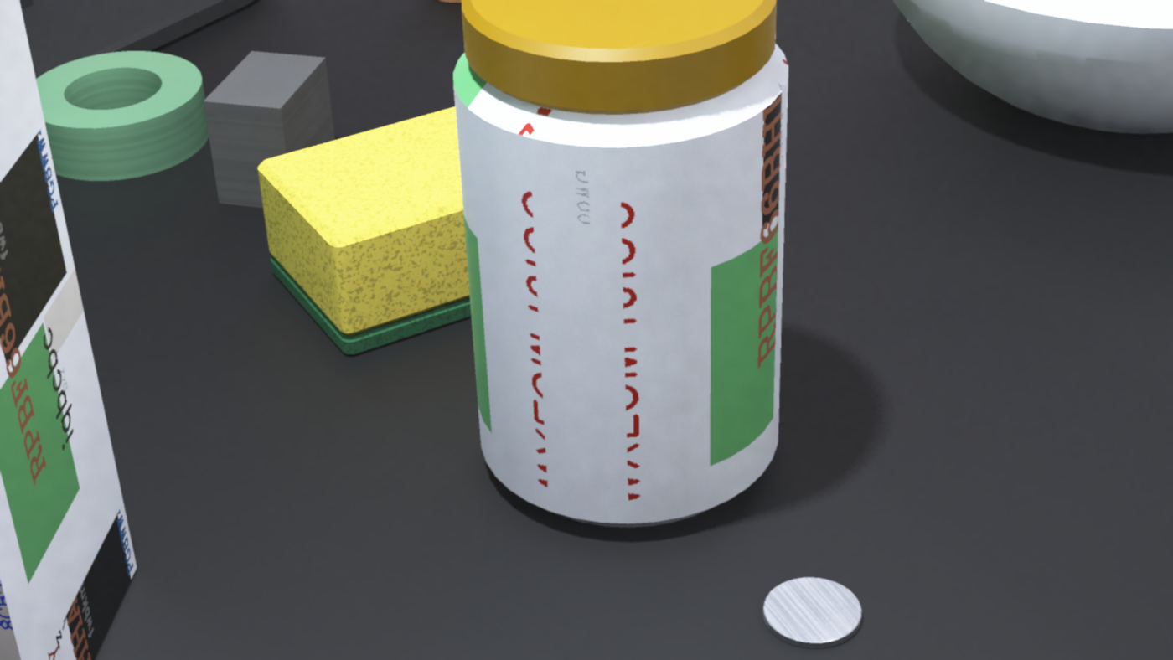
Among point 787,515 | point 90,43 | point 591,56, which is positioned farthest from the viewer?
point 90,43

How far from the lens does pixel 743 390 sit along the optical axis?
44.7 cm

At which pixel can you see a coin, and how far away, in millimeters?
(812, 612), 431 millimeters

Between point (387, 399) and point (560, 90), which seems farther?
point (387, 399)

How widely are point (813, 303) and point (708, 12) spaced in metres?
0.155

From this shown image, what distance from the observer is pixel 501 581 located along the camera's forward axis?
447 mm

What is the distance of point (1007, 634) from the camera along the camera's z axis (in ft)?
1.398

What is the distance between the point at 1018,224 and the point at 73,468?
298 millimetres

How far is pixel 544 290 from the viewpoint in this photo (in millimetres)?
424

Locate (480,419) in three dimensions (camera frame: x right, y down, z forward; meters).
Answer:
(-0.026, 0.022, 0.474)

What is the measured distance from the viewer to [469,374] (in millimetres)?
519

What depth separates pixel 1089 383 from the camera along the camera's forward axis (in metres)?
0.507

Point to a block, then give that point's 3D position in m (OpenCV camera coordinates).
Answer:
(265, 119), at (-0.098, -0.064, 0.583)

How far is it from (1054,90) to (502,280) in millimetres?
233

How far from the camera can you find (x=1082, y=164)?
60.8 centimetres

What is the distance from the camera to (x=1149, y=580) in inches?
17.32

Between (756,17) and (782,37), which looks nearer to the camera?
(756,17)

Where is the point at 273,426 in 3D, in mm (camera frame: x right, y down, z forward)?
(-82, 25, 502)

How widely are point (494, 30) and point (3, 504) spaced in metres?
0.139
